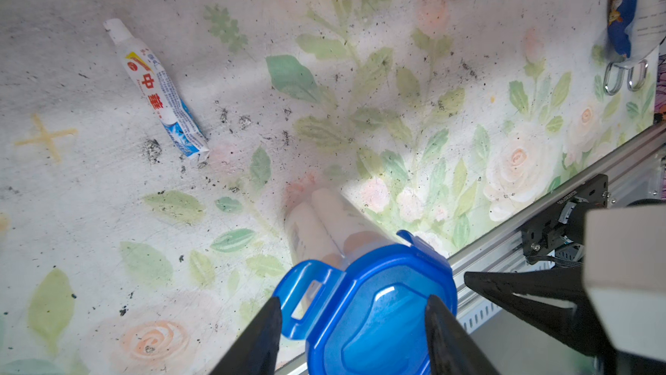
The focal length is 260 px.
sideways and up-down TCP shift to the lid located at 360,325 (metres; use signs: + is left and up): [0.00, -0.04]
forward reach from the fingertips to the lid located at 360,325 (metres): 0.02
